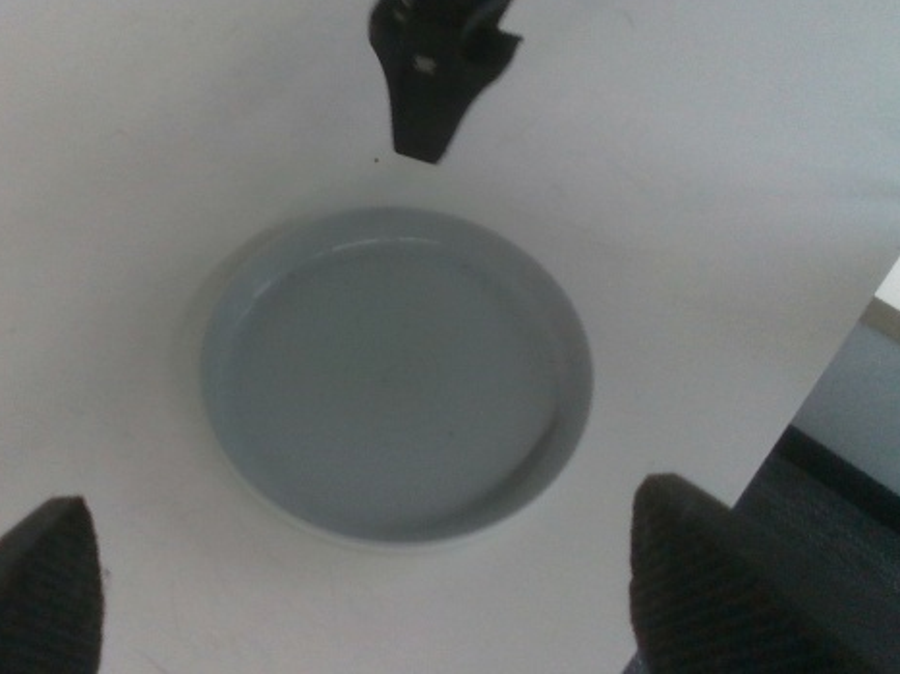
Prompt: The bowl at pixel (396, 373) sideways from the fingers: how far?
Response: 0.9 inches to the right

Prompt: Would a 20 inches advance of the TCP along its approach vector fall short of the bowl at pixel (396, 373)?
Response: no

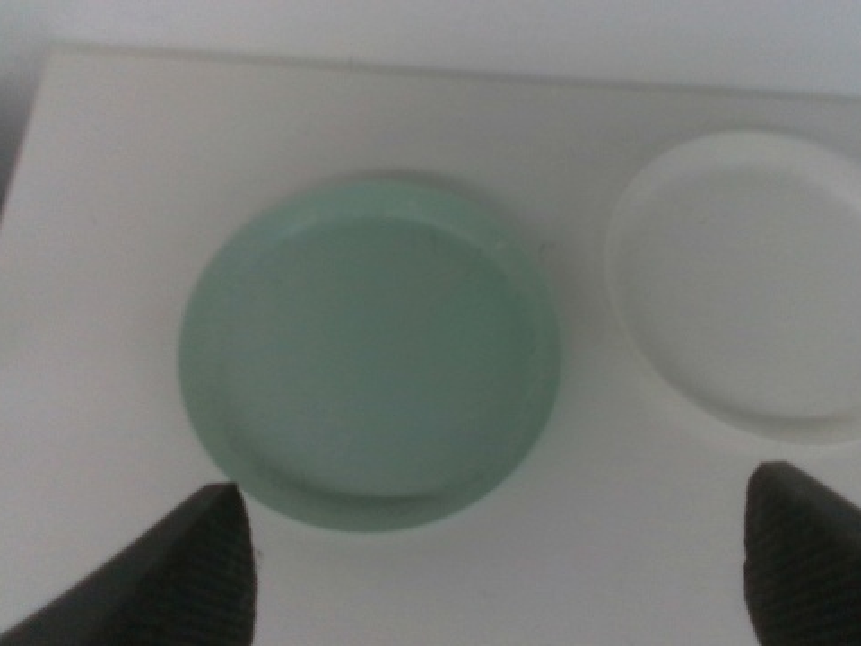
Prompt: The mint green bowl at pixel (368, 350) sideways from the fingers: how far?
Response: 2.4 inches to the left

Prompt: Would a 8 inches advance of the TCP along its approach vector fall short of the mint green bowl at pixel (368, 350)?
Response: yes

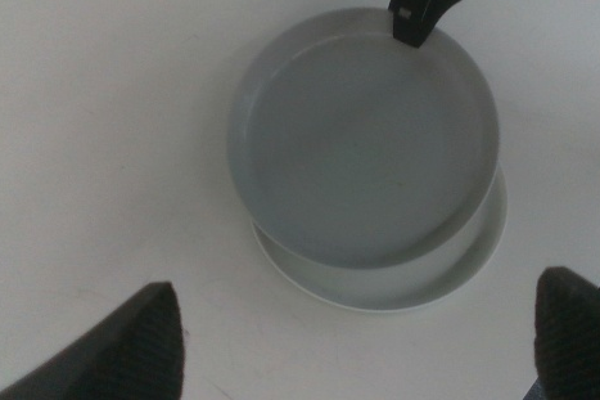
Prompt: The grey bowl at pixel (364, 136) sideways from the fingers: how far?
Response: 0.4 inches to the right

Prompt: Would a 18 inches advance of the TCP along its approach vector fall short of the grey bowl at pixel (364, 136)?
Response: no

